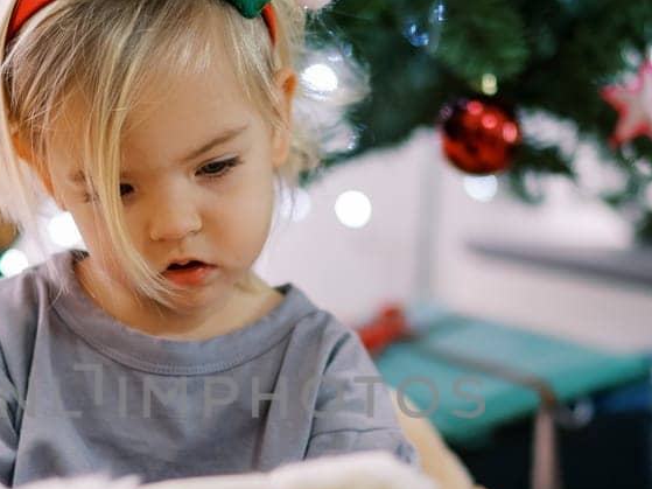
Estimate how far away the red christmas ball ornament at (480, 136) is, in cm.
117.1
